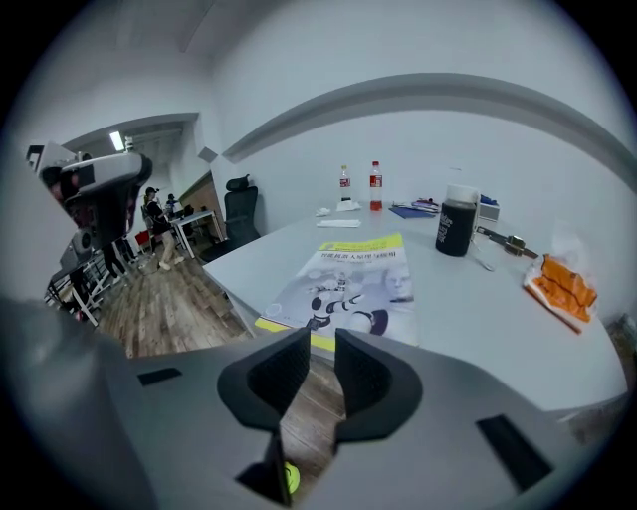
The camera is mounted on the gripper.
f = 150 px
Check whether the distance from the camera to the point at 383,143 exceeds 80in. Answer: No.
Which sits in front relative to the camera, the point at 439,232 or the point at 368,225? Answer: the point at 439,232
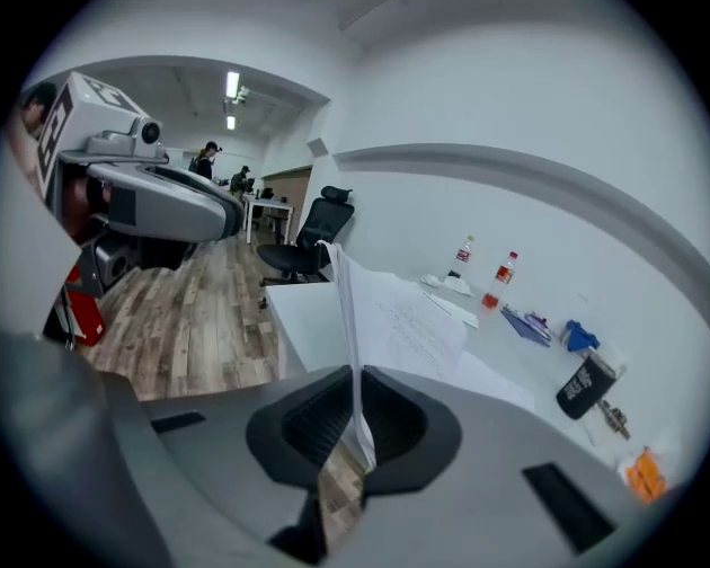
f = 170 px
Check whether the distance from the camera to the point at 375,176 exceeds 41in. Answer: Yes.
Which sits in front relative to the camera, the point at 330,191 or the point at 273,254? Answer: the point at 273,254
